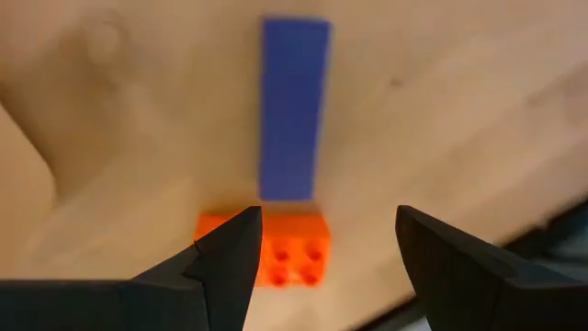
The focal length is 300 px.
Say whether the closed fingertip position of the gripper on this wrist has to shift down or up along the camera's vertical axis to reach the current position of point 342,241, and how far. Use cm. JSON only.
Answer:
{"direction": "down", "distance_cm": 2.9}

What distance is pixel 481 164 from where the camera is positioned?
186 mm

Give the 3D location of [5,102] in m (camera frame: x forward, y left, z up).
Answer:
(0.118, 0.117, 0.026)

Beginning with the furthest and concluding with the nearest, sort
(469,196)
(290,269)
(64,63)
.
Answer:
(469,196)
(290,269)
(64,63)

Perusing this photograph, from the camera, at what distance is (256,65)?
0.428ft

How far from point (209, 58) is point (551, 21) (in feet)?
0.551

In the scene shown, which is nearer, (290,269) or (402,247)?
(402,247)

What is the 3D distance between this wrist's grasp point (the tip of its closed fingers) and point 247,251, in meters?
0.035

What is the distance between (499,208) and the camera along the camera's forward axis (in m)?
0.207

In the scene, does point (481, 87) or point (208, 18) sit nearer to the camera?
point (208, 18)

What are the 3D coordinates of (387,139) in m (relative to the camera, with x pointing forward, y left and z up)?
(0.164, -0.050, 0.016)

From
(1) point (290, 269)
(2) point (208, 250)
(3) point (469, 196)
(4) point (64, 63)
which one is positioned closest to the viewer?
(2) point (208, 250)

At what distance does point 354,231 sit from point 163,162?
0.402ft

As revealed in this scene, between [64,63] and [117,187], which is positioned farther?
[117,187]

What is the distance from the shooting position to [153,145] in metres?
0.140

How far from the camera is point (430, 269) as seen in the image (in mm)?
76

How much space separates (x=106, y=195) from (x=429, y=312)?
0.492ft

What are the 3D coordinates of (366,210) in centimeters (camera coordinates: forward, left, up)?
(18.8, -4.4, -2.6)

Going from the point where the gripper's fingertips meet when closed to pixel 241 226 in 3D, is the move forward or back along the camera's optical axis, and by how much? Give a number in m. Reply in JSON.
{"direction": "back", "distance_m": 0.025}

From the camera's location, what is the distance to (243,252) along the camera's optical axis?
0.268 feet

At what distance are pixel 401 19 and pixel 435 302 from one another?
117 millimetres

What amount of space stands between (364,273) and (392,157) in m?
0.093

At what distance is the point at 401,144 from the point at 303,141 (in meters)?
0.062

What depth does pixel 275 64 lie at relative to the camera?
0.395 feet

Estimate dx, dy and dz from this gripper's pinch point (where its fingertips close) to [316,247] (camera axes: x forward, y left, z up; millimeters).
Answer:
(38, 0, -20)

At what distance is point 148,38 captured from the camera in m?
0.117

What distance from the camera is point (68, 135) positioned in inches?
5.08
